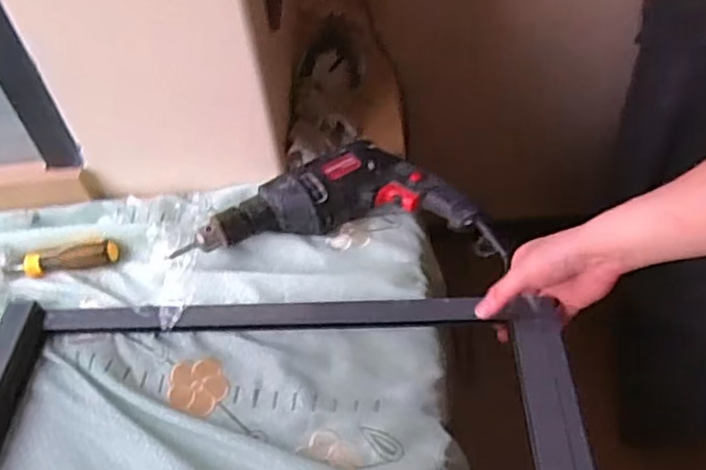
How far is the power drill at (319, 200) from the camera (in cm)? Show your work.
Endpoints: (170, 253), (510, 258)
Physical span ≈ 39.9 cm
Span in the image = √((510 - 170)² + (258 - 253)²) = 340 px
Focal length ≈ 620 px
Depth = focal length · physical span / span in the image = 620 · 39.9 / 340 = 72.8 cm
